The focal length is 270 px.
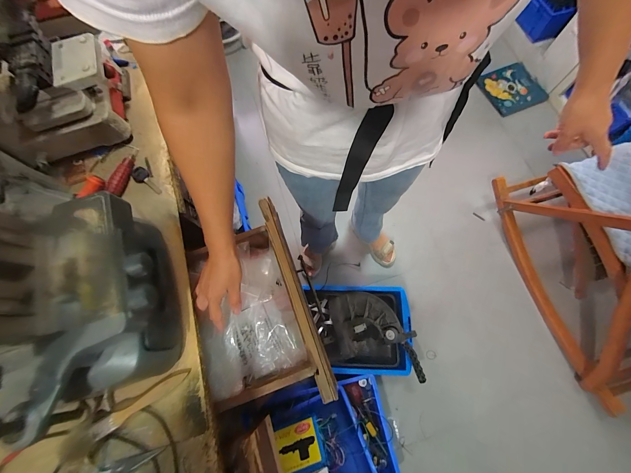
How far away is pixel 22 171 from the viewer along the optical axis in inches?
17.68

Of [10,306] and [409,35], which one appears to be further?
[10,306]

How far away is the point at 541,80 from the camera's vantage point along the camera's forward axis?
1370 millimetres

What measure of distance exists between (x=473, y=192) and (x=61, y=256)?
1.44 metres

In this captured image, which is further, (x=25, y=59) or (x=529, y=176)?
(x=529, y=176)

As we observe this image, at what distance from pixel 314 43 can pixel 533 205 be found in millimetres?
1219

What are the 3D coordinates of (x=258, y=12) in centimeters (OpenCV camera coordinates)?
(-3.7, -14.6, 17.4)

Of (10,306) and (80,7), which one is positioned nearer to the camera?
(80,7)

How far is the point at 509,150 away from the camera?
4.349 feet

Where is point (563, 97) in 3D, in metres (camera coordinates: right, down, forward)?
(1.212, -0.682, 1.305)

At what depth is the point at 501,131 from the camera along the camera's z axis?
4.482ft

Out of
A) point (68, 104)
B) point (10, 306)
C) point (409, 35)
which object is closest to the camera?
point (409, 35)

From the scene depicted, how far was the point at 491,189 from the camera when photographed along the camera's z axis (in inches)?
48.85

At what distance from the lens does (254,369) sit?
18.01 inches

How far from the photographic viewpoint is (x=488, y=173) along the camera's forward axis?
4.189 feet

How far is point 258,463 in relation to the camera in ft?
1.30

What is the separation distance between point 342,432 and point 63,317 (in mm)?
874

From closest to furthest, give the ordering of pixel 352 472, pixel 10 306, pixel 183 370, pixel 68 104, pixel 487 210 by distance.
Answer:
pixel 10 306 < pixel 183 370 < pixel 68 104 < pixel 352 472 < pixel 487 210

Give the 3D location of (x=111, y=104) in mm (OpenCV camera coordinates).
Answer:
(-372, -241, 485)

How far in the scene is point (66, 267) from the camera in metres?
0.30

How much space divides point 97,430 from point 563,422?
141.1 cm

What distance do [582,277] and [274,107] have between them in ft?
3.98

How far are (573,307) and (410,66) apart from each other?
1.39 meters
